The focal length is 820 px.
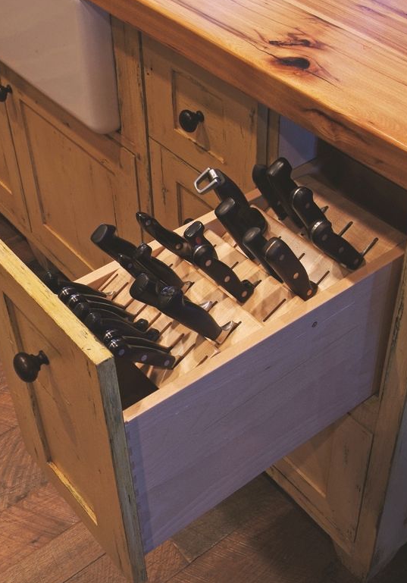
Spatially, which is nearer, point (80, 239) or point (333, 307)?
point (333, 307)

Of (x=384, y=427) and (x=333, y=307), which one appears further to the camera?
(x=384, y=427)

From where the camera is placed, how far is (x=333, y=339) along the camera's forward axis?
884 mm

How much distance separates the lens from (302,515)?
1.41m

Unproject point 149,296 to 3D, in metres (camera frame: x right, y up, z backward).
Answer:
(-0.05, -0.01, -0.83)

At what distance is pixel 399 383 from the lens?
3.23 ft

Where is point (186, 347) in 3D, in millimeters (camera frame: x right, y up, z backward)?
(-18, -60, -873)

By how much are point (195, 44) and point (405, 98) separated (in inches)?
10.5

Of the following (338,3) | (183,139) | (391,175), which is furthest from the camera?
(183,139)

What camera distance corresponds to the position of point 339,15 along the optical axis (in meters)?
0.94

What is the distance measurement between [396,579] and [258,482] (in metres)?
0.28

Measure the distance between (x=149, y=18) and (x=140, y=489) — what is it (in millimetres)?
562

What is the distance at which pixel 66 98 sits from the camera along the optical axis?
4.20 ft

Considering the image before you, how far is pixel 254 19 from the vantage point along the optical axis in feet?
3.10

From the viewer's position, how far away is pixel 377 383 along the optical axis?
103 centimetres

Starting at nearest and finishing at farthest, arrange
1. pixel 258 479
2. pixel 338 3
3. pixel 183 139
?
pixel 338 3, pixel 183 139, pixel 258 479

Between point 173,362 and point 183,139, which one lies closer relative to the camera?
point 173,362

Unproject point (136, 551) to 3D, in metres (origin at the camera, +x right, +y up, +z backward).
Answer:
(-0.07, -0.27, -0.86)

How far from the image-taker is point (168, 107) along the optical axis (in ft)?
3.74

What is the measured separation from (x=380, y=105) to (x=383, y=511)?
613mm

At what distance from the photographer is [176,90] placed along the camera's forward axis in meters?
1.11

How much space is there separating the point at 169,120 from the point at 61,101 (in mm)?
237

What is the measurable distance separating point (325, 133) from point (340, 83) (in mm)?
57
